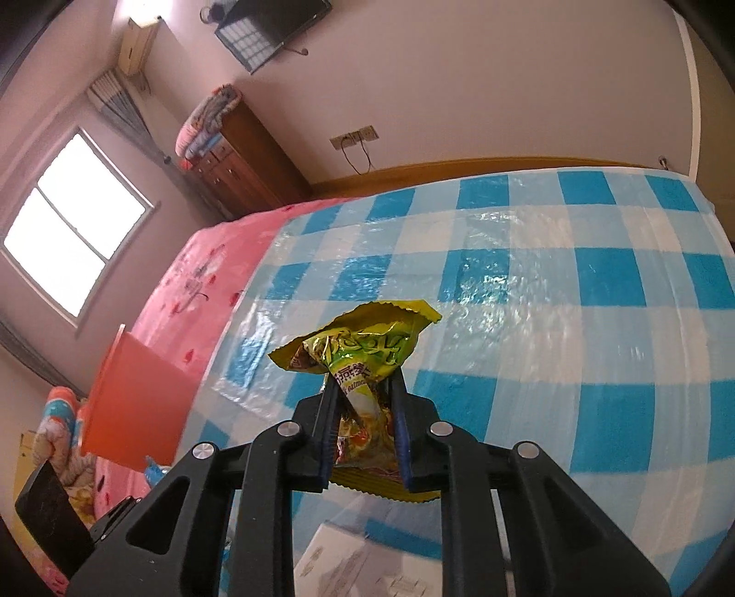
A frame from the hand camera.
Who's closer to the camera, the green wrapper at (x=368, y=354) or point (x=217, y=242)? Answer: The green wrapper at (x=368, y=354).
how much behind point (x=280, y=293) is point (x=408, y=81)
Report lengths in cm. Answer: Around 66.2 cm.
8 cm — is point (x=460, y=407) closer than that to the camera? Yes or no? Answer: No.
Does point (x=581, y=207) sit beyond the 10 cm mark from the camera? Yes or no? Answer: Yes.
How long would a straight line from the green wrapper at (x=368, y=354) to point (x=581, y=207) be in cm? Answer: Around 24.5 cm.
Can you tell how far point (x=488, y=376) is from the camera in cm? Answer: Around 17.3 cm.
Along the viewing direction, how far away is point (x=315, y=524) in cm? Answer: Around 16.1 cm.
